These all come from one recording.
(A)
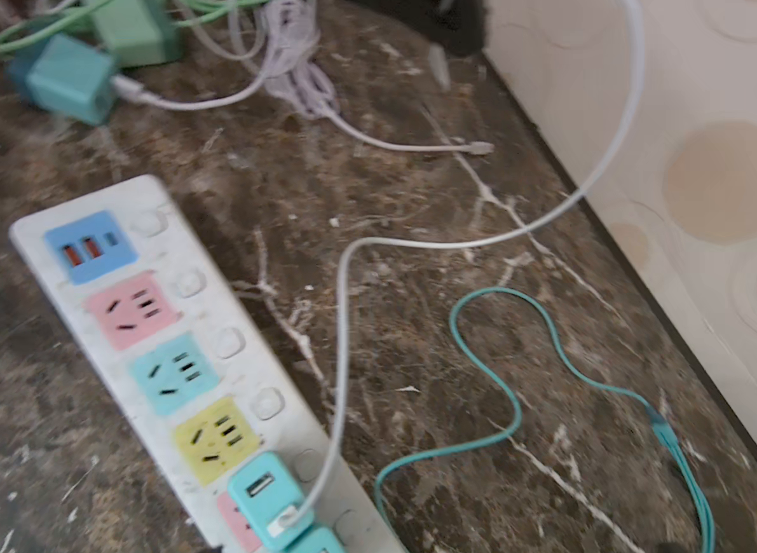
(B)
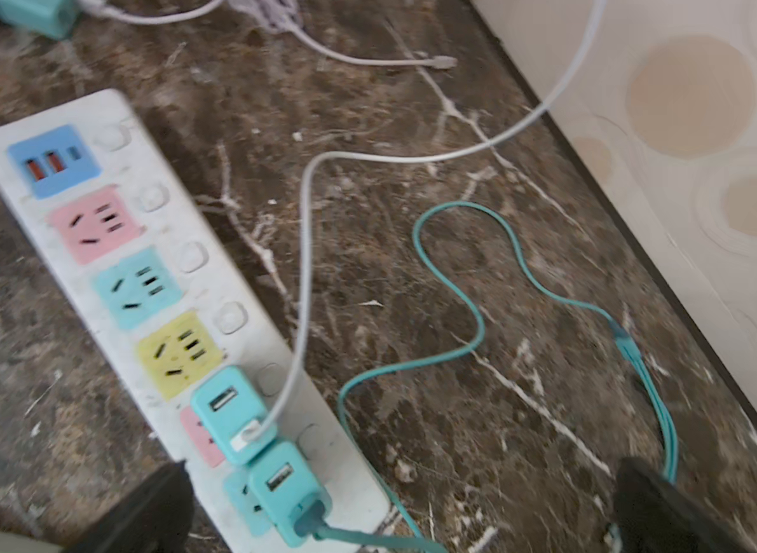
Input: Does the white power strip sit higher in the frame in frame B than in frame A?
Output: yes
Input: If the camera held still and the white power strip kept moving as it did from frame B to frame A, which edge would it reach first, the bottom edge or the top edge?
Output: the bottom edge
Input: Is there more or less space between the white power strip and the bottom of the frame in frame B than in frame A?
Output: more
